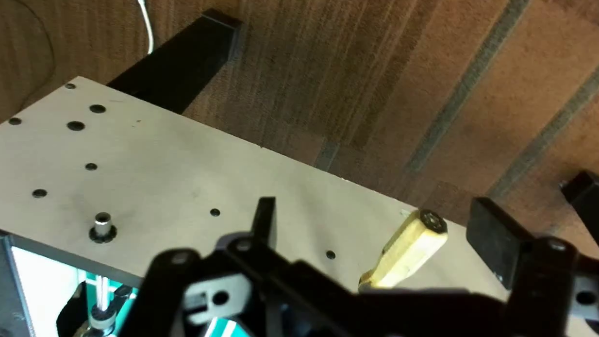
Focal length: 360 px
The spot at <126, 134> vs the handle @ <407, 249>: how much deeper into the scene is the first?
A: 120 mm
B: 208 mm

B

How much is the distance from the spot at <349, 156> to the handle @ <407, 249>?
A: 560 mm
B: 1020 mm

B

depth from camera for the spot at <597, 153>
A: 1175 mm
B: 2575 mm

A

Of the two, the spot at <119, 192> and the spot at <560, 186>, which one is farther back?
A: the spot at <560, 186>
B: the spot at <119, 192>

A

